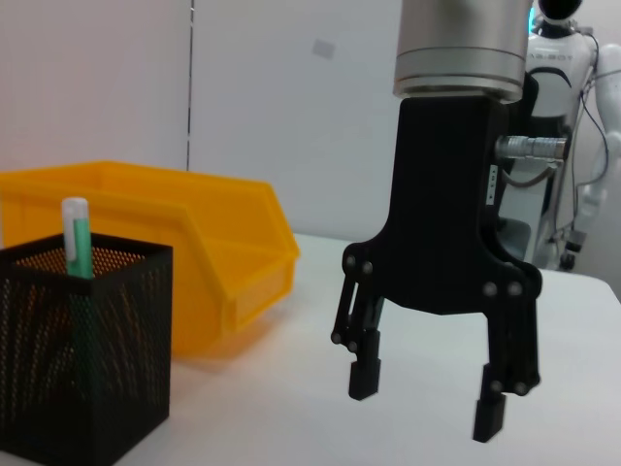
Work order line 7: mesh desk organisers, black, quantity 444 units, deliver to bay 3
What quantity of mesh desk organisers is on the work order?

444 units

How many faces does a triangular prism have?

A triangular prism has five faces.

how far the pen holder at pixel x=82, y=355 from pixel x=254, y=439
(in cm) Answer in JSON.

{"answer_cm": 12}

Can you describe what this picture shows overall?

A black two-fingered robot gripper hangs open above a white tabletop. To the left are a yellow-orange plastic bin and a black mesh cup with a green and white stick-like item in it. Behind them are pale panels and some white robotic equipment with cables.

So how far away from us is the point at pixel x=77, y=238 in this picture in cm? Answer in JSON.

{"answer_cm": 34}

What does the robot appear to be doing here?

Possibly getting ready to pick something up

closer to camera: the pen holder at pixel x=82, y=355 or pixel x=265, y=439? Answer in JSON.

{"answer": "pen holder at pixel x=82, y=355"}

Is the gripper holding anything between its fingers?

No, the space between its fingers is empty.

